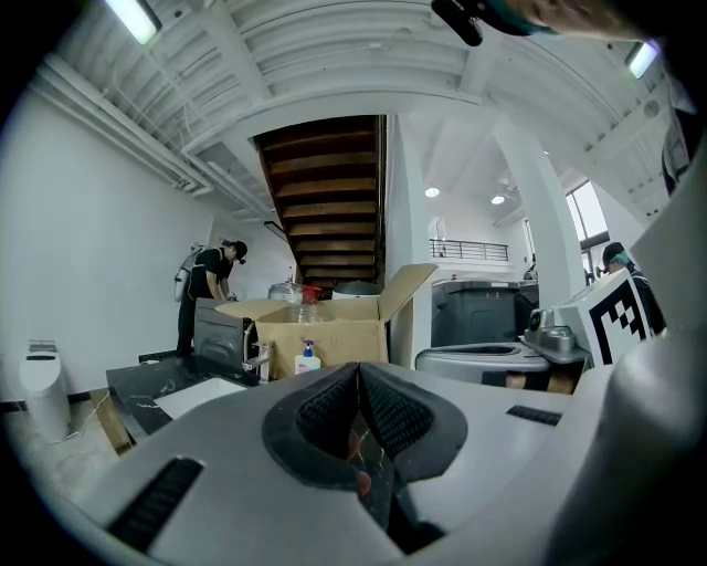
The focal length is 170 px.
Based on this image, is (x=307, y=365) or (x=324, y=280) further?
(x=324, y=280)

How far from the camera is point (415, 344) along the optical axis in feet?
2.448

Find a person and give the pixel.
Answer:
(204, 293)

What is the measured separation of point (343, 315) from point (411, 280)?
583 millimetres

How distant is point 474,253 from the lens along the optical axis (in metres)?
3.192

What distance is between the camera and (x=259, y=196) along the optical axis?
2391 millimetres

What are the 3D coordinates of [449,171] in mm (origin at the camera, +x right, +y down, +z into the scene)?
(1403, -1645, 2028)

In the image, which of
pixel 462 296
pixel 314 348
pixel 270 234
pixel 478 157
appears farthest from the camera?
pixel 270 234

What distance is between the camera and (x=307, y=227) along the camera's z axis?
7.346 ft

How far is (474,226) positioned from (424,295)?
3392mm

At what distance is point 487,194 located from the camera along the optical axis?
231.6 centimetres

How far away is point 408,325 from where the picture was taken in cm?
84.0

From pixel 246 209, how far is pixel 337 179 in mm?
1922

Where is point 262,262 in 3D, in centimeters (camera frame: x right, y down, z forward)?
(-216.1, -45.3, 358.7)

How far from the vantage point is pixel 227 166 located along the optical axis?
1603 mm

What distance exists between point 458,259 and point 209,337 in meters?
4.060

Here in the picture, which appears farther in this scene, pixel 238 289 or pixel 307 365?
pixel 238 289

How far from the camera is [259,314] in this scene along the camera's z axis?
73.1cm
